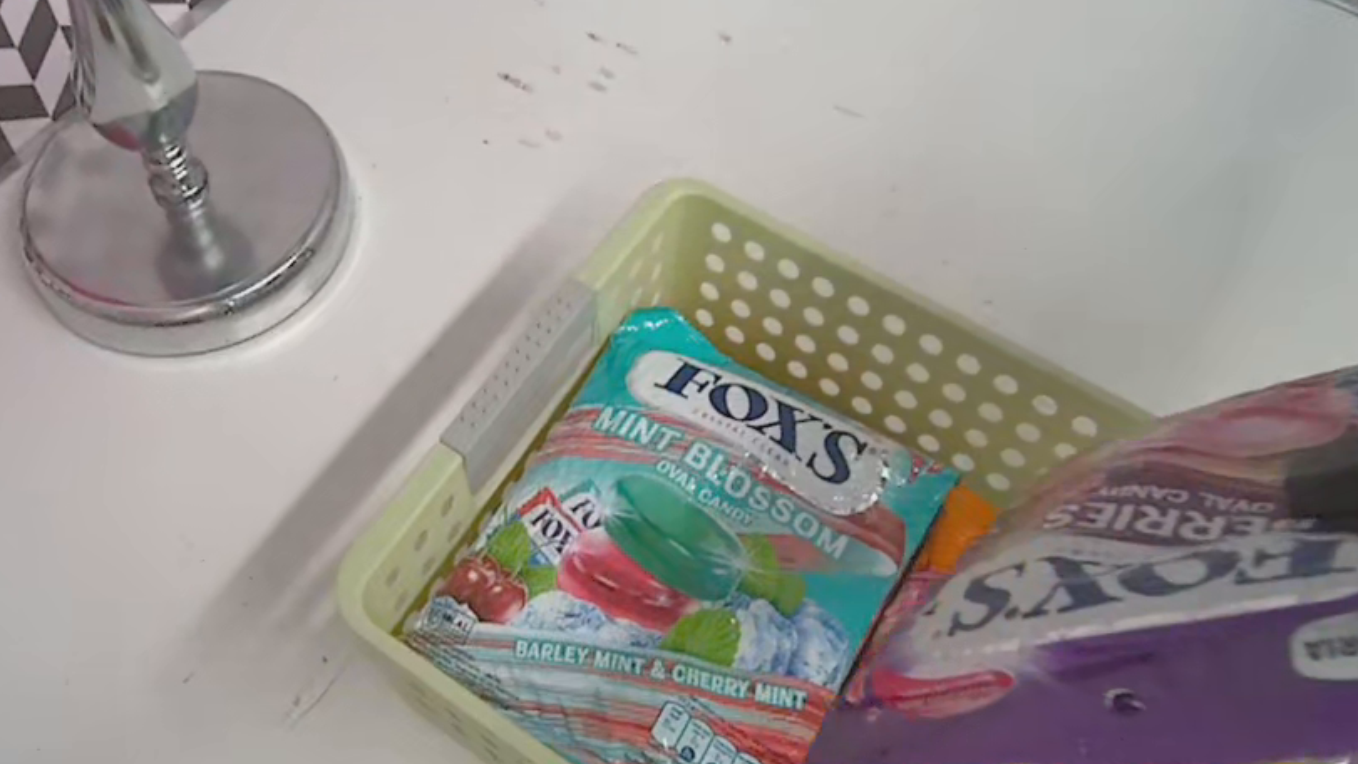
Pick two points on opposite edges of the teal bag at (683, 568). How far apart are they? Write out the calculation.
Physical size ≈ 14.7 cm
Edge pixels: (573, 761), (785, 392)
Size in the image = √((785 − 573)² + (761 − 392)²) = 426 px
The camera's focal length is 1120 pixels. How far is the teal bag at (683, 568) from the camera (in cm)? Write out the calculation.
Depth = focal length × physical size ÷ size in the image = 1120 × 14.7 ÷ 426 = 38.6 cm
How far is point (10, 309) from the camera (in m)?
0.50
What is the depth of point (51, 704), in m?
0.41
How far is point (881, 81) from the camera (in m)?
0.57
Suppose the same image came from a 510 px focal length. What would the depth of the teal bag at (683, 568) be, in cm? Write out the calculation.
Depth = focal length × physical size ÷ size in the image = 510 × 14.7 ÷ 426 = 17.6 cm
